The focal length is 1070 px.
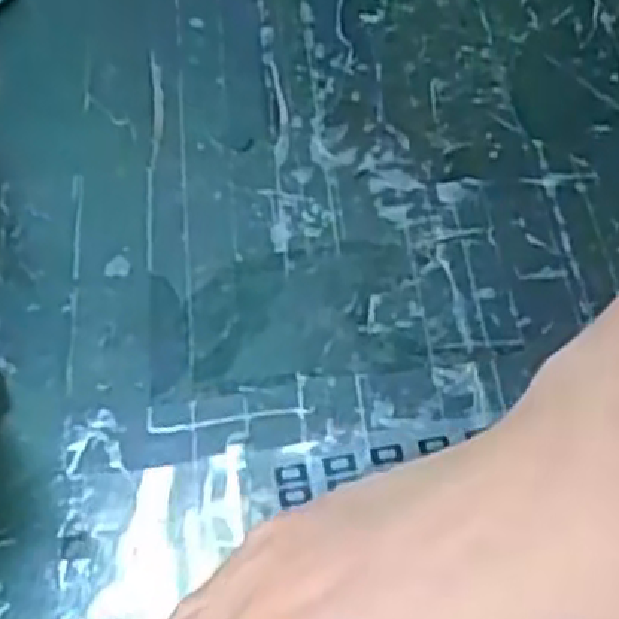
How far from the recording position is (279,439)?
26.9 centimetres

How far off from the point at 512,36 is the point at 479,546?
0.256 m

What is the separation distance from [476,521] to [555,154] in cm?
19.1

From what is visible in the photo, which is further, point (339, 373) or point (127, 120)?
point (127, 120)

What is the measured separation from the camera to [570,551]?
6.40 inches

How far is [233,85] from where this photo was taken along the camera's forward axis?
37.4 cm

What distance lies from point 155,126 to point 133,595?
0.168 metres

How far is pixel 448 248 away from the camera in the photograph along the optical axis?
31.2cm

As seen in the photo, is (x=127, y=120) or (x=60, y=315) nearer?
(x=60, y=315)

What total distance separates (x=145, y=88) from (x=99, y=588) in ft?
0.603

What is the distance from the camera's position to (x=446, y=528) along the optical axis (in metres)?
0.168

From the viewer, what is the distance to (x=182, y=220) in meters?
0.330

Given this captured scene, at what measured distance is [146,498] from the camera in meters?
0.264

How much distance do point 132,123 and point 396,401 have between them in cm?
14.2

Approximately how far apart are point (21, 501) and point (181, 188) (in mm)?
115

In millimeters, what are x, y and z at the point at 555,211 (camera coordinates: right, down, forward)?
(74, -29, 319)

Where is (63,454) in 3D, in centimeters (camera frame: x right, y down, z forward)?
(-6.2, 3.7, 27.8)

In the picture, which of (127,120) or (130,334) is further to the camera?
(127,120)

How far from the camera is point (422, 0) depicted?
0.395 metres

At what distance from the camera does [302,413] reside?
0.275m

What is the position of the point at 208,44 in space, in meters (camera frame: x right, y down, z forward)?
(-0.034, -0.091, 0.391)
